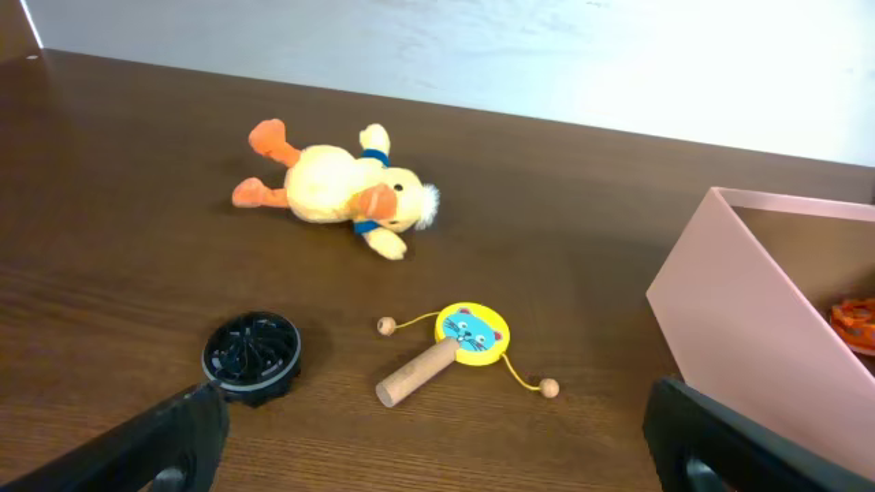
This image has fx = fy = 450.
Prompt: Check whether the end effector's approach axis comes within 5 centimeters of the wooden handle. Yes or no?
Response: no

Prompt: fingers to the duck how far
Use centimeters.
Response: 26.4 centimeters

Prompt: Estimate depth: the wooden handle. Use centimeters.
Response: 25.1 centimeters

